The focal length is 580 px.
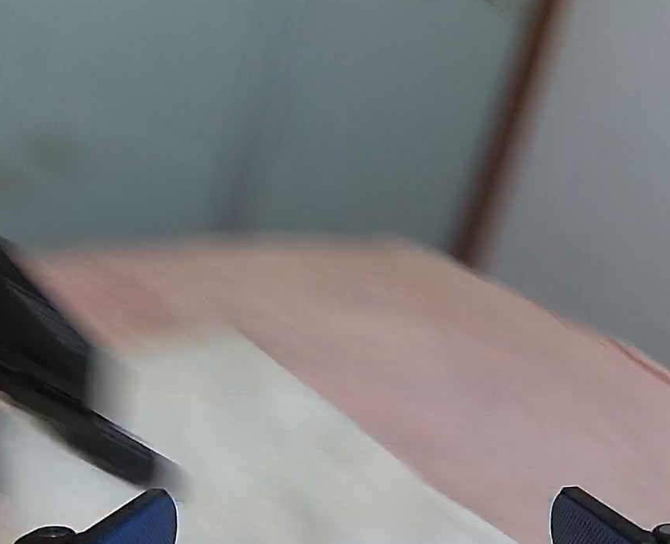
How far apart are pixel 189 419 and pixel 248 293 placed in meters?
0.198

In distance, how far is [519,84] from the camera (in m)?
1.569

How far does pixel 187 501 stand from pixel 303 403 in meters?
0.109

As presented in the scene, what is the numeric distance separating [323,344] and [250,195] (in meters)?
0.697

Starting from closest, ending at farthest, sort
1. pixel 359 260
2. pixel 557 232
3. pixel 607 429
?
1. pixel 607 429
2. pixel 359 260
3. pixel 557 232

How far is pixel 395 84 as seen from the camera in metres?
1.252

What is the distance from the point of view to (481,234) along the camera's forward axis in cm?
167.9

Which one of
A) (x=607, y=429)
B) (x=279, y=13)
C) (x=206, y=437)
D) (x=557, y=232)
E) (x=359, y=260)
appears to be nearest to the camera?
(x=206, y=437)

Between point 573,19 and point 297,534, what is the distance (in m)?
1.647

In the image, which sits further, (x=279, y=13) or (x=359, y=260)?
(x=279, y=13)

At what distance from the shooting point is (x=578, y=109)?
1.471 meters

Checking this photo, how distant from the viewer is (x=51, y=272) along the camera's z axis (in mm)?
423

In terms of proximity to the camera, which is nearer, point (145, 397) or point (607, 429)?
point (145, 397)

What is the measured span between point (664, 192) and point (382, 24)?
2.638 feet

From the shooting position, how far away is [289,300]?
1.634 ft

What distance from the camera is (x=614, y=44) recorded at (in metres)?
1.392

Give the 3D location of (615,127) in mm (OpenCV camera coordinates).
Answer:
(730, -406, 1400)

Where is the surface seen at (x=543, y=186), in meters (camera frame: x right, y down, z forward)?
(0.572, -0.250, 1.548)

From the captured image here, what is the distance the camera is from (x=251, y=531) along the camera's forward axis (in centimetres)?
23.0

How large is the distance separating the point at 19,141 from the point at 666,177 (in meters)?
1.397

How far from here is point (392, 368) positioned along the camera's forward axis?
43.7cm

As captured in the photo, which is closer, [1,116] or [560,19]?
[1,116]

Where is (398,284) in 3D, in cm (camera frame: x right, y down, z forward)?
(6.7, 1.3, 62.4)
